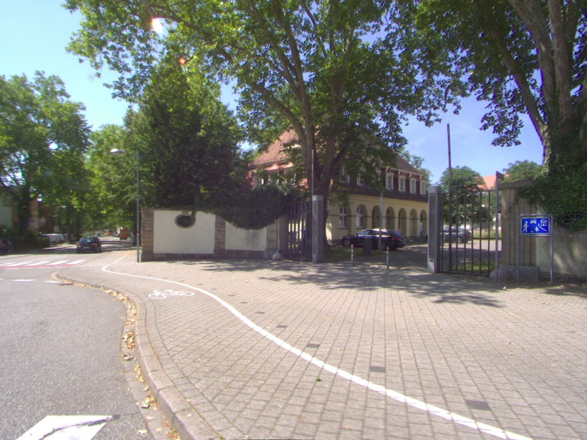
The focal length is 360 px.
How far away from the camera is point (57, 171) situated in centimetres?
3632

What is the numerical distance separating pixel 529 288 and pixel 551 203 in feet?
8.93

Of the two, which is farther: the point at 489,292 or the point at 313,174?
the point at 313,174

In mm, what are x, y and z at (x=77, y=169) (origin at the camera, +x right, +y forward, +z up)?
(-24558, 39675, 5503)

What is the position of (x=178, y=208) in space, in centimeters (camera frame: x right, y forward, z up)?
(-635, 1943, 58)

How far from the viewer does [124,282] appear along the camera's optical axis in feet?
33.8

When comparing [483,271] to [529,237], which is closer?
[529,237]

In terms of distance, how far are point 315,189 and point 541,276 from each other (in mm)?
11550

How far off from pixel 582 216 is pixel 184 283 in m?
11.8

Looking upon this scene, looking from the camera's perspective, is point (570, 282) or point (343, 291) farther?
point (570, 282)

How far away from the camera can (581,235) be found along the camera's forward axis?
10.2 metres

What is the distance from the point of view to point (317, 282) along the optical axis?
10.5 metres

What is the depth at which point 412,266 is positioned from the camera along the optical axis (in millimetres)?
15695

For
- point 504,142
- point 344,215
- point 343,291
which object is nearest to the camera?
point 343,291

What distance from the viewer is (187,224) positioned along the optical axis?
65.0 feet

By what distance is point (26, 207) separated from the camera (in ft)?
128

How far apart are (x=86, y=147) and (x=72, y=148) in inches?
257

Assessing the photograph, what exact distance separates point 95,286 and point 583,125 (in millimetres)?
15984

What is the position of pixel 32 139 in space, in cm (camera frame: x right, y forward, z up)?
(-2594, 3442, 774)

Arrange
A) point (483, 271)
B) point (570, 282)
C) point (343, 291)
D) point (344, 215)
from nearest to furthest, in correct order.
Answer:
point (343, 291)
point (570, 282)
point (483, 271)
point (344, 215)

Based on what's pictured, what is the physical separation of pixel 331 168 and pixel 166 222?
31.5ft

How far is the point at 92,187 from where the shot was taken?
138 feet

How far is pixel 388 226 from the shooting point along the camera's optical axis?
39.6m
